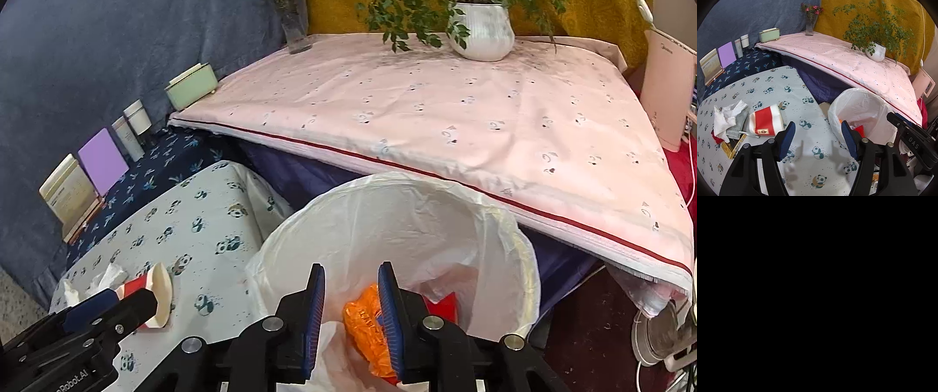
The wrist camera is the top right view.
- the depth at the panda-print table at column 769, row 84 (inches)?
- 12.7 inches
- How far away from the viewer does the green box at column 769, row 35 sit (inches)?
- 24.2 inches
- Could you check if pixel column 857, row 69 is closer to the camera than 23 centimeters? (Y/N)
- N
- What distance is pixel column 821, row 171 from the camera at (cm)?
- 15.6 centimeters
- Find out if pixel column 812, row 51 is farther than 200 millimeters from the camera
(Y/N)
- Y
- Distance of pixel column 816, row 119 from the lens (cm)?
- 24.5 centimeters
